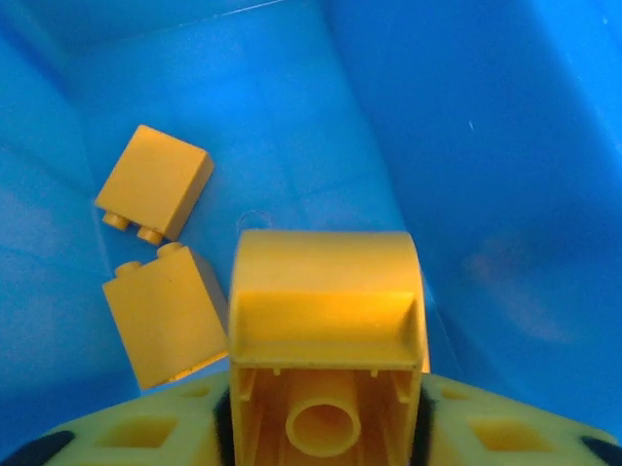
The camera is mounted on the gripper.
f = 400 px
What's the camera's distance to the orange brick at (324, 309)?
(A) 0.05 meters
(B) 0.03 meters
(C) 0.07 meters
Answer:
(C) 0.07 meters
